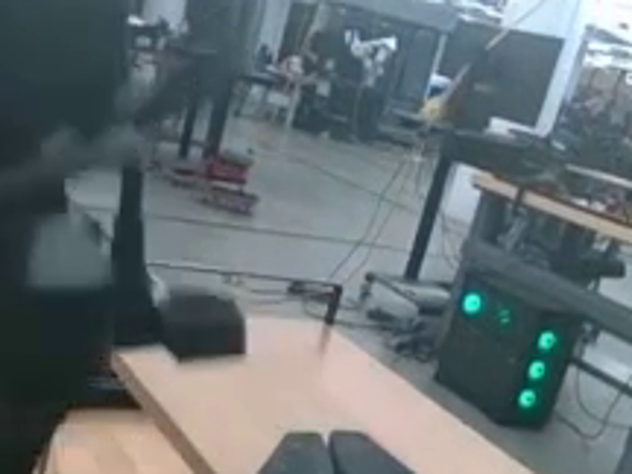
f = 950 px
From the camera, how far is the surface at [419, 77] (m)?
Somewhere near 5.13 m.
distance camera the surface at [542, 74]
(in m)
It's 4.52 m away.
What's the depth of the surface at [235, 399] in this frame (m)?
Maybe 0.54 m.
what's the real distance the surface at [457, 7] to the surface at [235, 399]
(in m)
About 4.75 m.
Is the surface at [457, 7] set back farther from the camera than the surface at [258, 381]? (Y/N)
Y
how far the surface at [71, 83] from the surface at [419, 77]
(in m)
About 4.99 m, straight-line.
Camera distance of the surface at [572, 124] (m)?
About 4.49 m.
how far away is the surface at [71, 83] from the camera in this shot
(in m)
I'd say 0.24 m.
